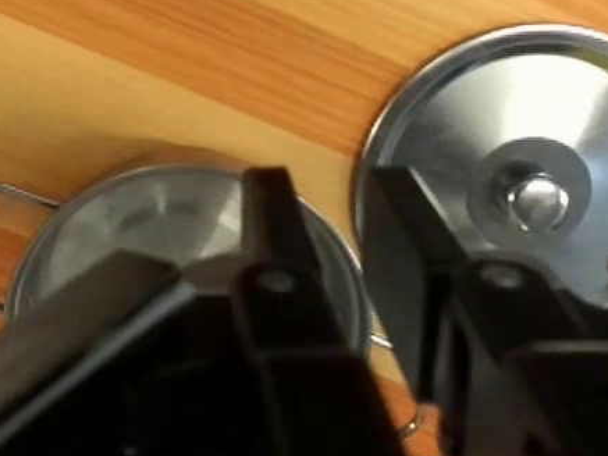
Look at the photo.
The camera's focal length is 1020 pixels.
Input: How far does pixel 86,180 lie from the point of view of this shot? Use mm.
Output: 292 millimeters
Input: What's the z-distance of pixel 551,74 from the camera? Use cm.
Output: 29.5 centimeters
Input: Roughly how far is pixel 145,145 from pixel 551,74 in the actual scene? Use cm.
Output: 11.6 centimeters
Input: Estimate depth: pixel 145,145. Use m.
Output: 0.291 meters
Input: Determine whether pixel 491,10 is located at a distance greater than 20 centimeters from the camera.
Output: yes
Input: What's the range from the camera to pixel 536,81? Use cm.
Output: 29.5 centimeters
